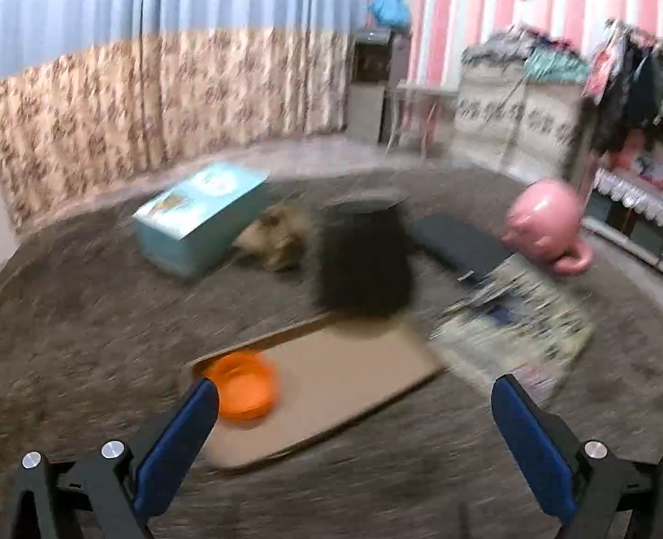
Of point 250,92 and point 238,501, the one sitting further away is point 250,92.
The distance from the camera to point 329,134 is 281.7 centimeters.
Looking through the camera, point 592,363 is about 19.0 centimeters away.
